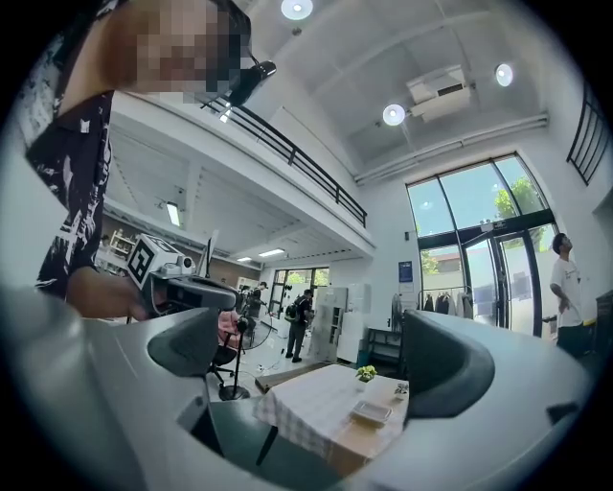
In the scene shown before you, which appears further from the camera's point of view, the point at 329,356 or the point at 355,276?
the point at 355,276

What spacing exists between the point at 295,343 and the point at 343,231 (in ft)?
9.868

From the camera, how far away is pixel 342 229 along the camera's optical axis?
2.630 meters

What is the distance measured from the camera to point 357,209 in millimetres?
3899

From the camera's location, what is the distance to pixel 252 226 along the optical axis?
3420 mm

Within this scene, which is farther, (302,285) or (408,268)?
(302,285)

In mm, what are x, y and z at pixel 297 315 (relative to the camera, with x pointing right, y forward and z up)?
(-217, 3249, -1702)

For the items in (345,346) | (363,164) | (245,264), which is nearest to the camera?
(345,346)

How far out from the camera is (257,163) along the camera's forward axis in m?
1.604

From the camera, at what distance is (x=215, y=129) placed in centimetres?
119.9

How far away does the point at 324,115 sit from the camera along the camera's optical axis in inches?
126.07

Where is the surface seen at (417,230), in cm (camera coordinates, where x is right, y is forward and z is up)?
(279.3, 315.0, 32.4)

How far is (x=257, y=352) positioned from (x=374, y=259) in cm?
378.7

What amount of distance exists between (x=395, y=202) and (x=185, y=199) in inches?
200.57

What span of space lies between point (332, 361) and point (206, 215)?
4604mm

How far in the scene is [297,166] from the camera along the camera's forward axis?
241.0 centimetres

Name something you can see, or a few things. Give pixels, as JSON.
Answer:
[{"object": "table", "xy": [307, 404]}]

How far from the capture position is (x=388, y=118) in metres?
2.463
